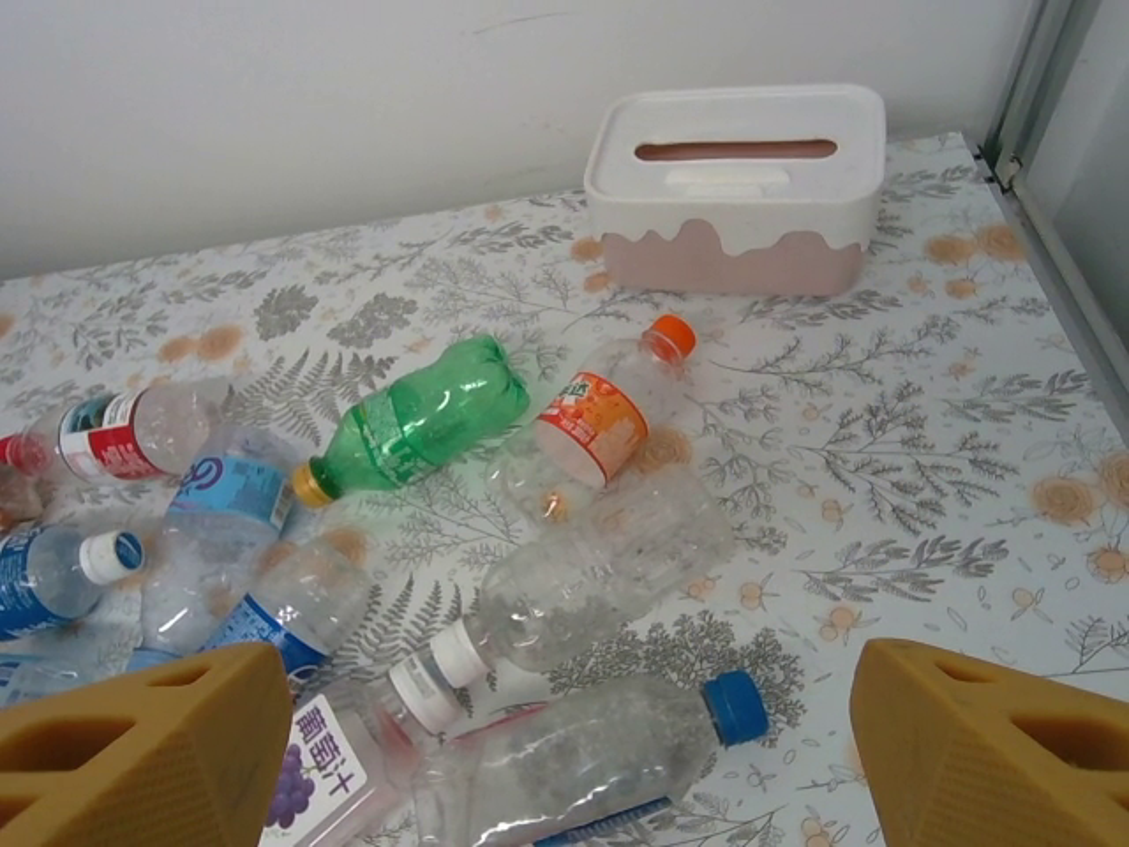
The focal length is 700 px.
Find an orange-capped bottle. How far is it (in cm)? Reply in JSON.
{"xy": [600, 415], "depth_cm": 39.3}
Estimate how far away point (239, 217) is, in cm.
68.8
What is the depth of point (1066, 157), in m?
0.549
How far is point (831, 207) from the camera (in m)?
0.416
